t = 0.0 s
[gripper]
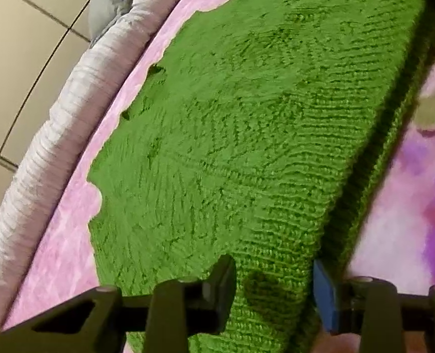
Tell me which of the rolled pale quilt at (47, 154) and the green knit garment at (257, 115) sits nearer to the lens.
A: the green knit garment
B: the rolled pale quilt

A

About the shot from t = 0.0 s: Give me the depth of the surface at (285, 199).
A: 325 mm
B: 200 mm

B

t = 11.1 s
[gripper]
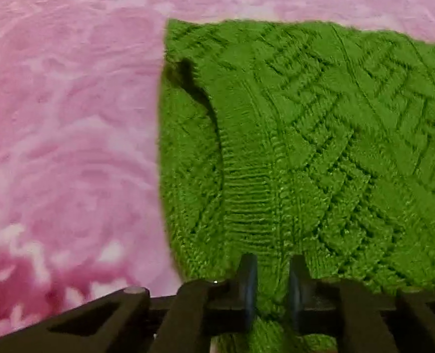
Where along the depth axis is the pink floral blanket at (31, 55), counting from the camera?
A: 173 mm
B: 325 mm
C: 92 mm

B

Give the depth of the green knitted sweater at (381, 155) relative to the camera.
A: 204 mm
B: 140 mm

A

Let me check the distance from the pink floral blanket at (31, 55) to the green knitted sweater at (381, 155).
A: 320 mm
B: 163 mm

A

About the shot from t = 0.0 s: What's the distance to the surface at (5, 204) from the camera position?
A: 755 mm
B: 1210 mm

A

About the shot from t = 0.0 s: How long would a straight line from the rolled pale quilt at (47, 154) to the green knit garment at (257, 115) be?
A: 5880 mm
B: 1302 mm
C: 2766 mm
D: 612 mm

D

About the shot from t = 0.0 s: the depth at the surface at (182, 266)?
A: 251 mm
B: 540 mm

A

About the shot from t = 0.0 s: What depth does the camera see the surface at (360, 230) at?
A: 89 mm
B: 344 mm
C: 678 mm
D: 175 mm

D

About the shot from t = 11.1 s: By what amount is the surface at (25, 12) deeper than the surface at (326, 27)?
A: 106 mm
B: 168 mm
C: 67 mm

A

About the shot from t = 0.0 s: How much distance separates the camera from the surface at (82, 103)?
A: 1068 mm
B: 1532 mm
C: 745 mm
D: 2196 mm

C

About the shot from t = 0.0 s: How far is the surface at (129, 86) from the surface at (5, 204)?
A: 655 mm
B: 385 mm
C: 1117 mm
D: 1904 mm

B

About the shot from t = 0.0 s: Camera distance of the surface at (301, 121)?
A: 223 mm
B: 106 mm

A

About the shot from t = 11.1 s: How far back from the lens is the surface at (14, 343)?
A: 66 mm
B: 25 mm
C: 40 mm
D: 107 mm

A

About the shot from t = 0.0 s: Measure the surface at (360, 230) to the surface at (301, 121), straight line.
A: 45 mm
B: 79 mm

B

